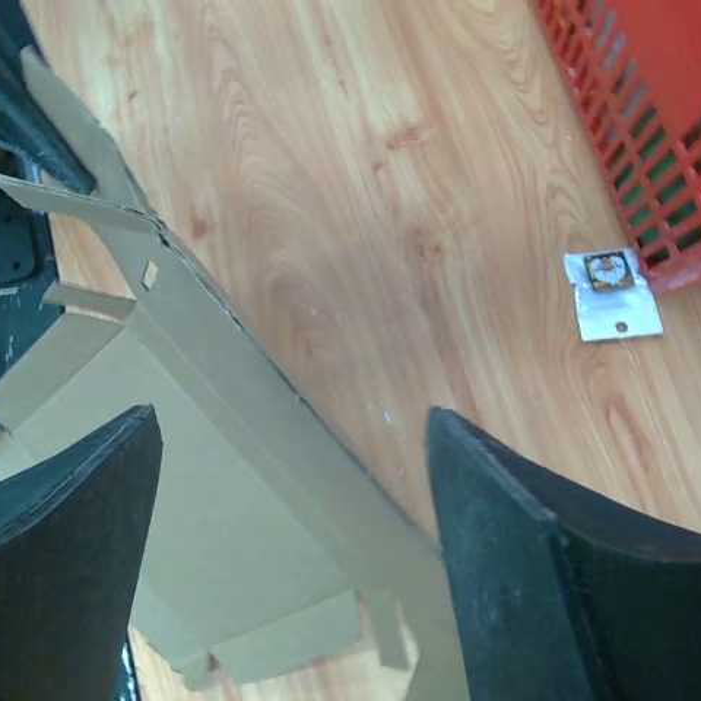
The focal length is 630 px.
Question: In the camera's view, would moving the gripper a little to the left bring it sideways nearer to the small packet at pixel (617, 305)?
Answer: no

Question: Hit the small packet at pixel (617, 305) from its right side, as seen in the image: would it move toward the picture's middle?
Answer: yes

